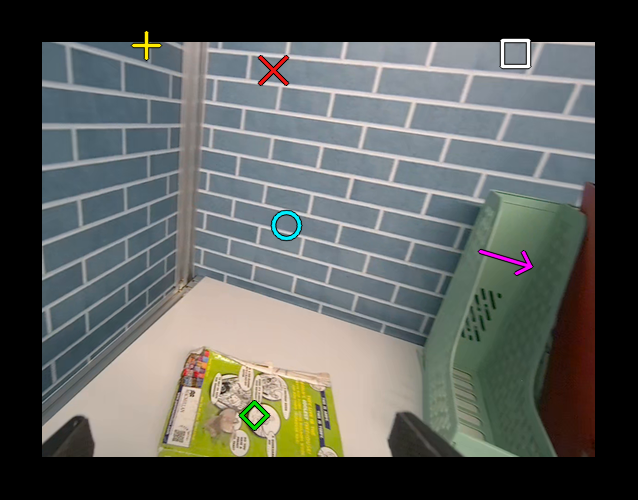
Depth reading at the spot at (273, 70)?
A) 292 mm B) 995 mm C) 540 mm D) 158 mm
C
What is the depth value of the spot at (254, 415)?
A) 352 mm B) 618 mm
A
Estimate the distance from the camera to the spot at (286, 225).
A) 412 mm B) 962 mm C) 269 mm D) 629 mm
D
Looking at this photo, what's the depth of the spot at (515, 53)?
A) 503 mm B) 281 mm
A
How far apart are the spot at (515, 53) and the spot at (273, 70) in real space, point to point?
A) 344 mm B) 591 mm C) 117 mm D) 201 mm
A
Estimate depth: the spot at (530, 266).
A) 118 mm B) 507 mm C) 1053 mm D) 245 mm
B
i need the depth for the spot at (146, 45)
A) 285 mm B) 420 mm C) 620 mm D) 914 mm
B
